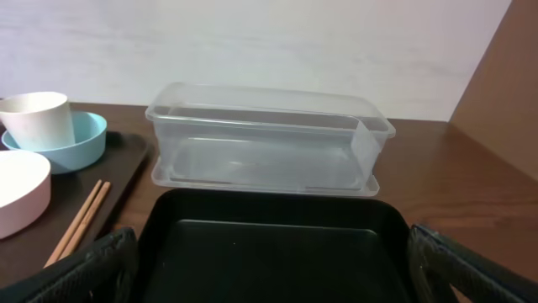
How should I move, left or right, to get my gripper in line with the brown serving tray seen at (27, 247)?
Left
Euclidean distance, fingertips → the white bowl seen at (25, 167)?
0.364m
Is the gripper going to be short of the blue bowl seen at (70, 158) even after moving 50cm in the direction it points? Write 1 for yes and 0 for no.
0
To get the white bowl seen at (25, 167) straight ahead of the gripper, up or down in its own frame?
Down
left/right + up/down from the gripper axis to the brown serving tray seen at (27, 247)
0.237m left; 0.127m down
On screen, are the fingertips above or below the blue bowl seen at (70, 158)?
Below
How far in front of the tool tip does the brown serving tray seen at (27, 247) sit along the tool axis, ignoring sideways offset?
0.129m
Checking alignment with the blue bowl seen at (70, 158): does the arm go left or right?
Left
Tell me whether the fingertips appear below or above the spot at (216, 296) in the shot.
Above
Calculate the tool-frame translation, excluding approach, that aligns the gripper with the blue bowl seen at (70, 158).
0.260m left; 0.086m down
